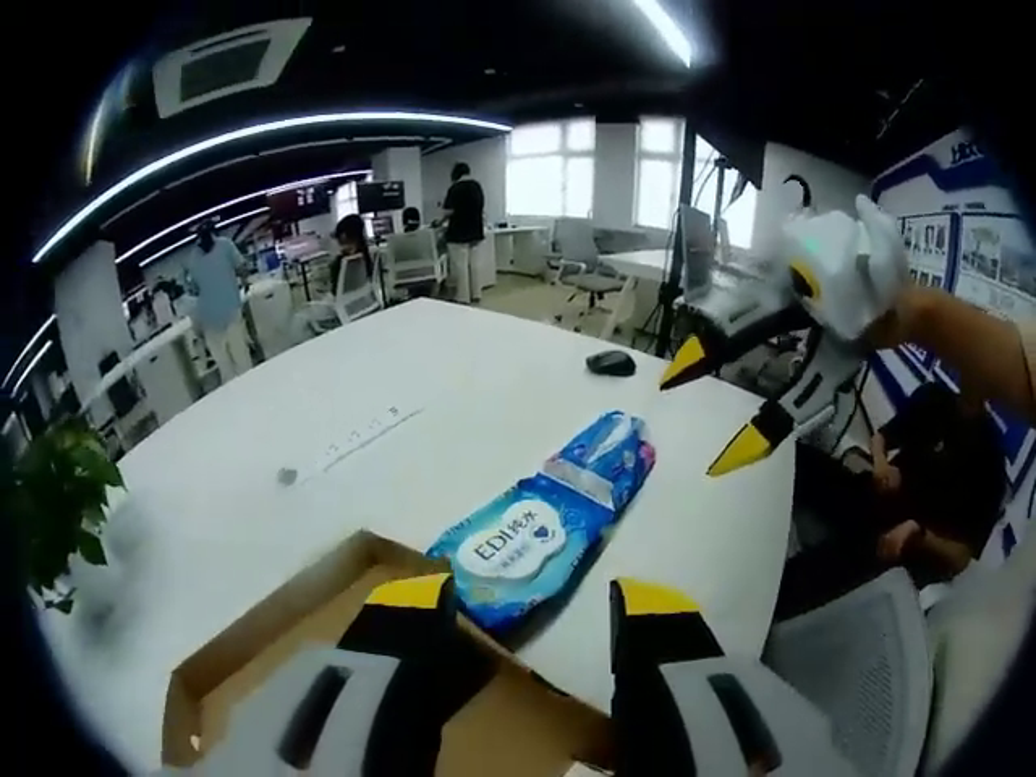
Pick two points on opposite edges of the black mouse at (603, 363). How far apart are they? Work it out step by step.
Physical span ~ 9.8 cm
Edges: (586, 363), (635, 363)
Span in the image = 635 - 586 = 49 px
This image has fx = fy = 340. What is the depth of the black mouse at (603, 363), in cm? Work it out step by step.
Distance = focal length * physical span / span in the image = 340 * 9.8 / 49 = 68.0 cm
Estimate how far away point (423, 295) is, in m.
3.108
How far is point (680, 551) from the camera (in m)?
0.330
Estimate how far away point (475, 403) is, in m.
0.556
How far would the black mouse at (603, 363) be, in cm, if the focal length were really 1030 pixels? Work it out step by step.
Distance = focal length * physical span / span in the image = 1030 * 9.8 / 49 = 206.0 cm
